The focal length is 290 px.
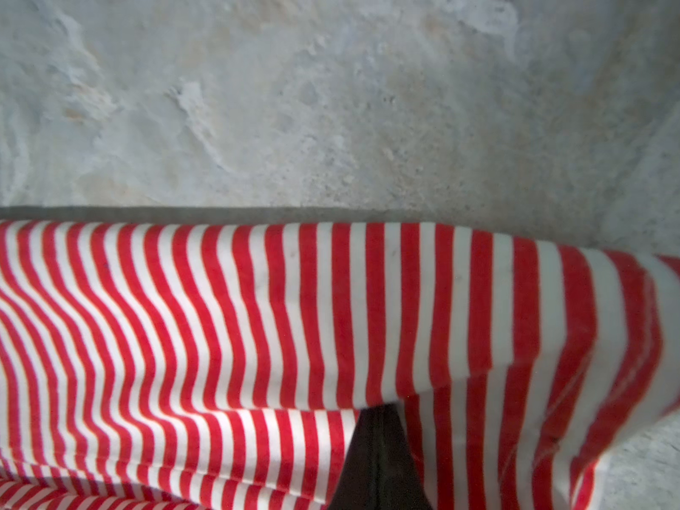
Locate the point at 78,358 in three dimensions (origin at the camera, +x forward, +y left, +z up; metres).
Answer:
(0.117, 0.092, -0.034)

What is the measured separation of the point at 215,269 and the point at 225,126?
0.038m

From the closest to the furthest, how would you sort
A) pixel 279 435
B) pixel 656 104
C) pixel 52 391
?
pixel 656 104, pixel 279 435, pixel 52 391

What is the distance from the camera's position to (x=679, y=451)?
74 millimetres

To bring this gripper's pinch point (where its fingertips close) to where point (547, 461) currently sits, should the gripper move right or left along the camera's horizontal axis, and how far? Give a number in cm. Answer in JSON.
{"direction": "right", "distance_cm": 5.1}

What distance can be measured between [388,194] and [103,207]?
3.60 inches

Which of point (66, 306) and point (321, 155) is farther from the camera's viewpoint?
point (66, 306)

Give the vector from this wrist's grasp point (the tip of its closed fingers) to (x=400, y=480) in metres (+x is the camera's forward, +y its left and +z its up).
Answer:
(-0.033, -0.002, 0.004)

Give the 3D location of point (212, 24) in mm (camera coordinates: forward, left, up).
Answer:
(77, 32, 55)

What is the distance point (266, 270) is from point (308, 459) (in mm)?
65

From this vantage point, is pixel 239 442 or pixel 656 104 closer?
pixel 656 104

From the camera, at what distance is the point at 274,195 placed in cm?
8.6

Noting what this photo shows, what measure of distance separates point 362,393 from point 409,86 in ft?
0.263

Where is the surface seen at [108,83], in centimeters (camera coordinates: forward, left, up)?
(9.0, 6.4, 4.6)

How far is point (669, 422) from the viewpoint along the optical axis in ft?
0.237

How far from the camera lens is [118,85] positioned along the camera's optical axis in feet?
0.292

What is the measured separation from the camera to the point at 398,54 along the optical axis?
0.221 feet

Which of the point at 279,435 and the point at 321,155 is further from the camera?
the point at 279,435

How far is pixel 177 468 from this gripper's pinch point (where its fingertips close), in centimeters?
8.4

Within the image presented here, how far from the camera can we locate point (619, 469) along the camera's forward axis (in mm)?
80

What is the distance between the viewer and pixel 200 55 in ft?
0.264

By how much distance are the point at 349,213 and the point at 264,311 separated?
3.7 cm

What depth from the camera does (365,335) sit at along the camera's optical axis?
0.082 meters

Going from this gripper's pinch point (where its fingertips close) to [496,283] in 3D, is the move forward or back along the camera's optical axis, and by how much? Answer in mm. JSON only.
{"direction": "back", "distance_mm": 25}

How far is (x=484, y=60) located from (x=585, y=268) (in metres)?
0.053

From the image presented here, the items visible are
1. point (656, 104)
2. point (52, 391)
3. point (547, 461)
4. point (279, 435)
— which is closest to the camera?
point (656, 104)

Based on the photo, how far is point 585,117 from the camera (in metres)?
0.060
